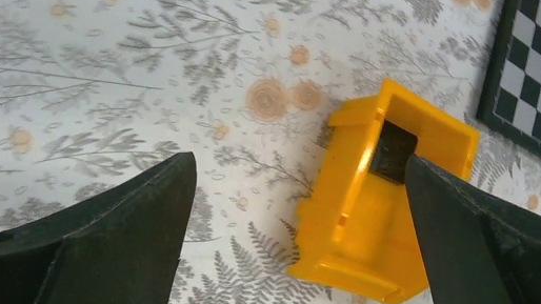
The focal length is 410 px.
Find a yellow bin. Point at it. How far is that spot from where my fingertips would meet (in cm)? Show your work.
Where the fingertips would meet: pixel (299, 164), depth ≈ 14.9 cm
Yellow bin: pixel (356, 236), depth ≈ 40.9 cm
Ahead = object depth − fingertip depth = 40.9 − 14.9 = 26.0 cm
Right of the fingertips ≈ 5.3 cm
Down from the fingertips ≈ 10.3 cm
Straight-line distance = √(ahead² + right² + down²) = √(26.0² + 5.3² + 10.3²) = 28.5 cm
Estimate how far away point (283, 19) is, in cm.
39.1
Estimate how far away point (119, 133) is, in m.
0.321
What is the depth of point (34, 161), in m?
0.294
